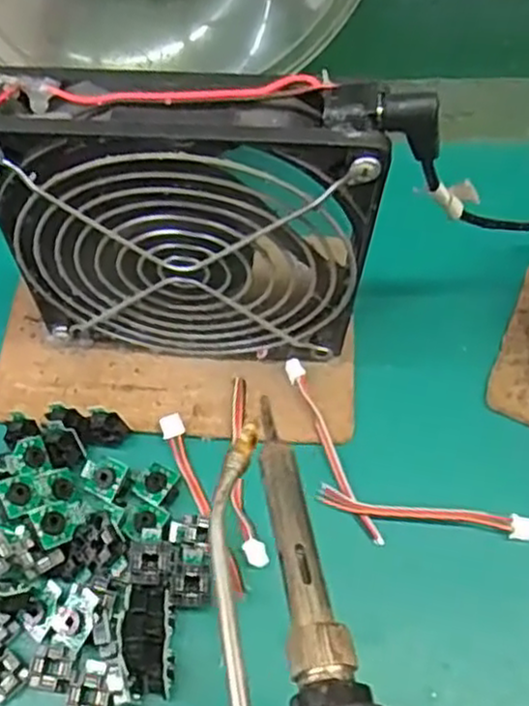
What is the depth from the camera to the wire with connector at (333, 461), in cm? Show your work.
Opposite edges: (289, 359), (374, 544)
Real size parallel to the image plane ≈ 7.7 cm
Apparent size = sqrt((374 - 289)^2 + (544 - 359)^2) = 204 px
Focal length ≈ 730 px
Depth = focal length * real size / apparent size = 730 * 7.7 / 204 = 27.6 cm
